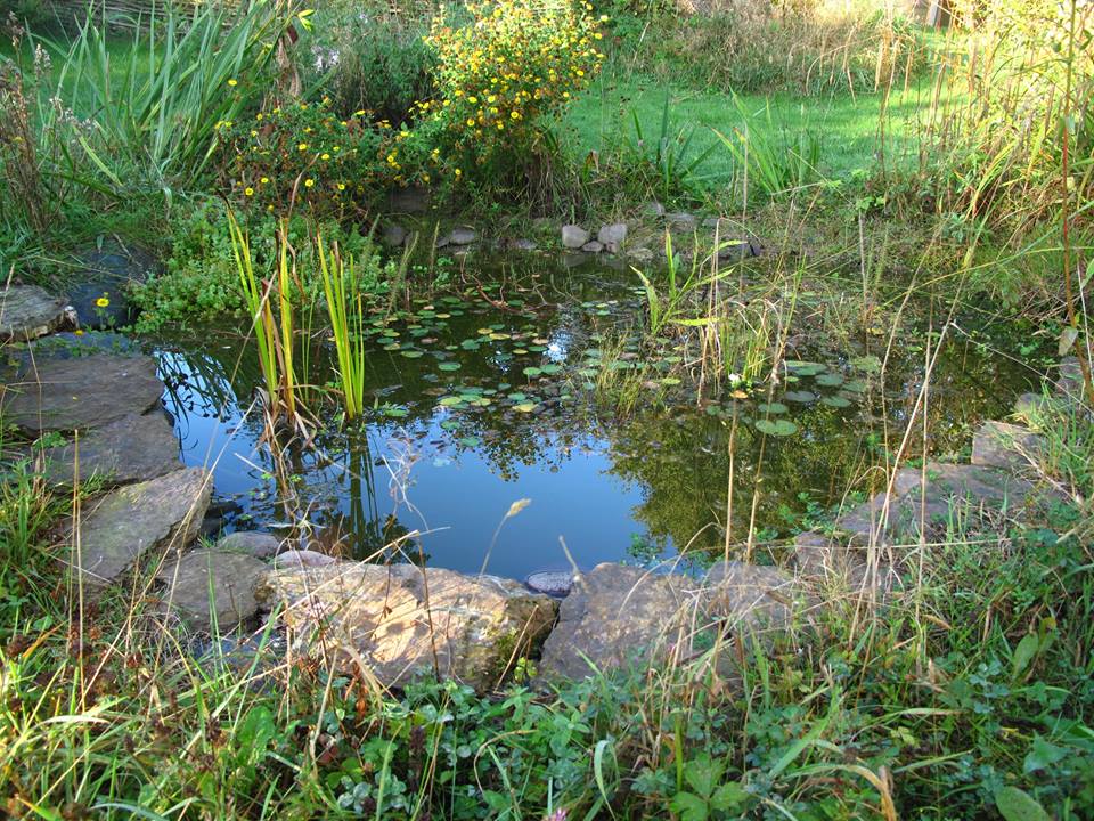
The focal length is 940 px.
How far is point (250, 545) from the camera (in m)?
2.754
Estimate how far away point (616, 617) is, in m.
2.254
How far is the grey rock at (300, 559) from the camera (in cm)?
262.3
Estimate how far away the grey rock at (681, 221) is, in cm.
594.3
